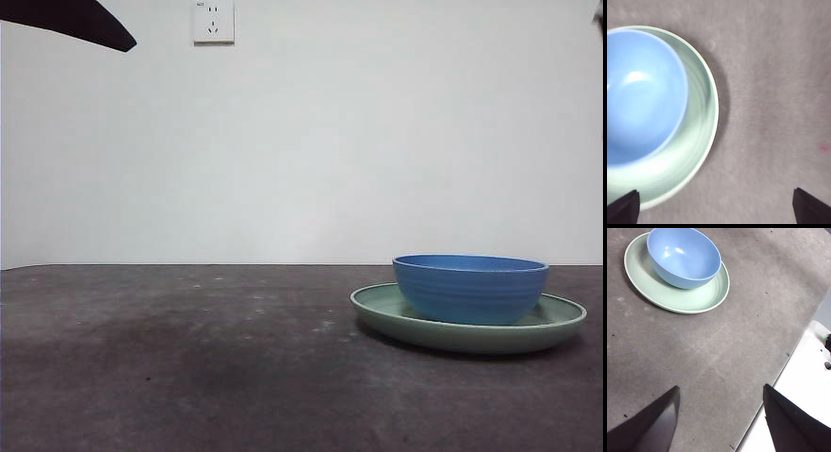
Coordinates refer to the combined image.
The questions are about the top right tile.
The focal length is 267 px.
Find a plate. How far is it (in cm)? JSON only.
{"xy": [699, 122], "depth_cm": 29.0}
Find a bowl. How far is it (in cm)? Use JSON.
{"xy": [619, 96], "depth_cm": 31.2}
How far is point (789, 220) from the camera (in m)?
0.265
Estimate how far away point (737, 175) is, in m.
0.280
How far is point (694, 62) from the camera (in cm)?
29.3
